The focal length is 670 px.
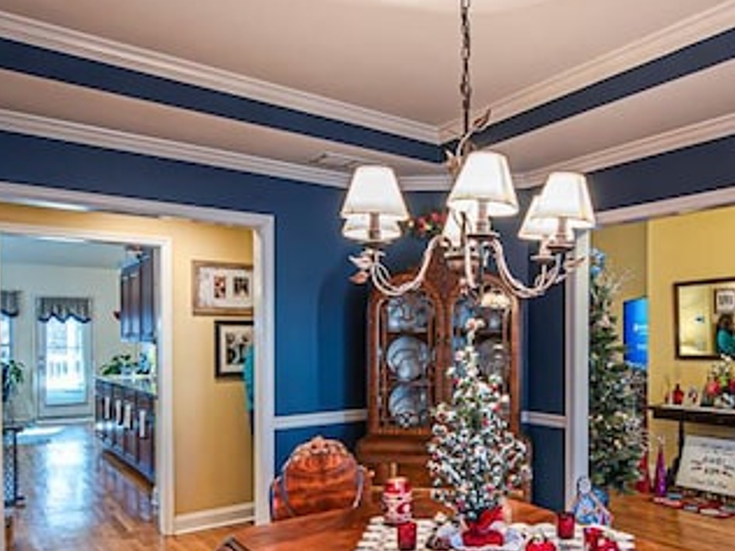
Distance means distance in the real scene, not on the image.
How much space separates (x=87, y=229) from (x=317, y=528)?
11.7ft

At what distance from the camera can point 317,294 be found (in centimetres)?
420

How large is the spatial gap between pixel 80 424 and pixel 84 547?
7.38 m

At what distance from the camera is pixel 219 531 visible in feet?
16.4

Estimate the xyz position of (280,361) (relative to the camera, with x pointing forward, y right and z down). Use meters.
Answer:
(4.05, -0.48, 0.52)

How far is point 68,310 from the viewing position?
38.9ft

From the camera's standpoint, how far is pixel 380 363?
13.2 feet

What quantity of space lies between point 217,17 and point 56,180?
1307 millimetres

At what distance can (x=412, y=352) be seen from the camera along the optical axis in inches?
161

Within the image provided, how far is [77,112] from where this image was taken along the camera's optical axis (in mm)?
3344

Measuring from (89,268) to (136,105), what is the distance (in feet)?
31.3

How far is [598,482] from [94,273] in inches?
382

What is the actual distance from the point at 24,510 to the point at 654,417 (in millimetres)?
5445

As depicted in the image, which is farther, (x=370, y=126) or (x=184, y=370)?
(x=184, y=370)

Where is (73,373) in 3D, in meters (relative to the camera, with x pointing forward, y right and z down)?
(12.02, -4.78, 1.71)

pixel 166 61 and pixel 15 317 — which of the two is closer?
pixel 166 61

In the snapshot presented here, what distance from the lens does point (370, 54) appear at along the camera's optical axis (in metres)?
2.93

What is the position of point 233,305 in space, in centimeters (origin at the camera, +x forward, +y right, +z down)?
(542, -98, 26)

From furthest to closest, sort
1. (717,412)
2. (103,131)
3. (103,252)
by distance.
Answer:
(103,252) → (717,412) → (103,131)

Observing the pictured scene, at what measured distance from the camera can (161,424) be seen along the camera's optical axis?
5.07 metres

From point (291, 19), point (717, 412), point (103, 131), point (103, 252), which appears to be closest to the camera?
point (291, 19)

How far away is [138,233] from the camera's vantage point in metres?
5.15

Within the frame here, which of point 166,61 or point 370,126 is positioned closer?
point 166,61
